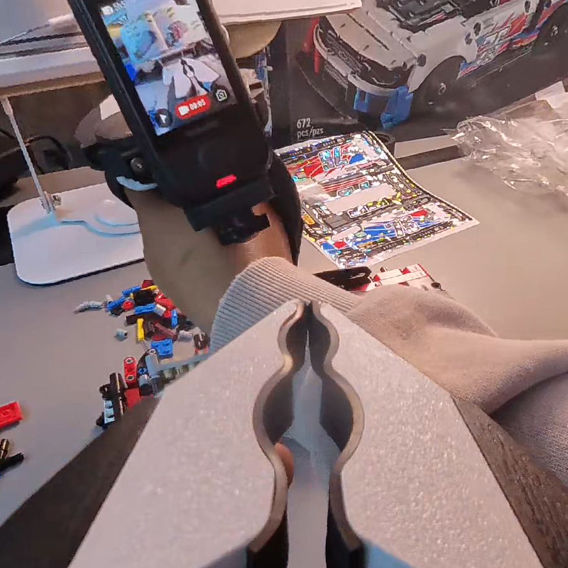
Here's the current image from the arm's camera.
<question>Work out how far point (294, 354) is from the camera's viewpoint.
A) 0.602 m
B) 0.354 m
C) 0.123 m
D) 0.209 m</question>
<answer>C</answer>
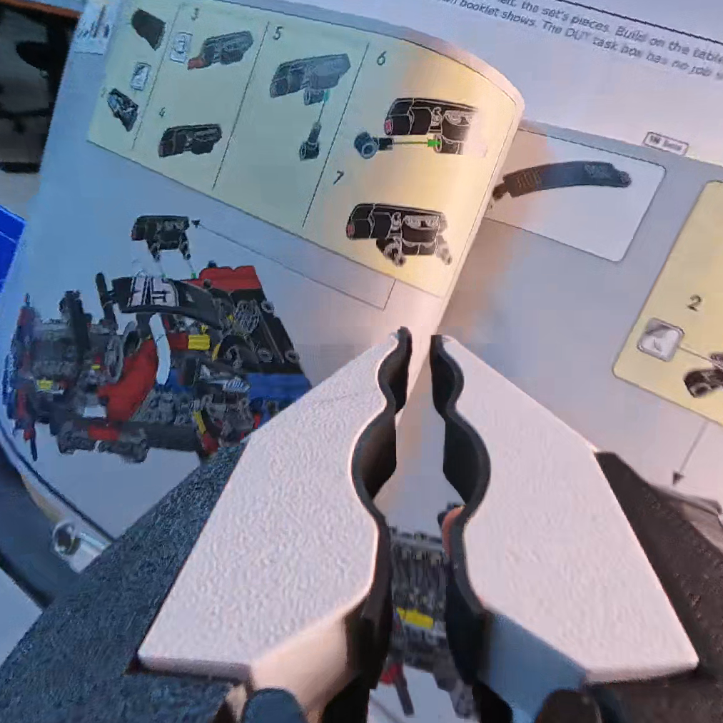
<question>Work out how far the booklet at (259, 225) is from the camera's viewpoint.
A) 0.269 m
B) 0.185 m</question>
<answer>B</answer>
